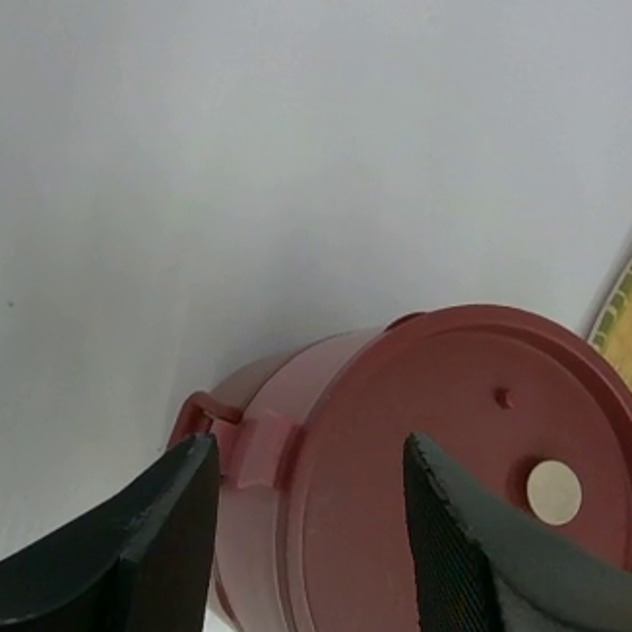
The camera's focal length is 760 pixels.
Input: need to line the fingers up with the red lid, which way, left or right? Reply in plain English.
Output: Aligning the TCP with the red lid requires a shift to the right.
Input: What is the projected distance from the fingertips to the red lid along the approach direction (meters)? Reply in plain English.
Output: Along the gripper's pointing direction, the red lid lies ahead of the fingertips by 0.073 m.
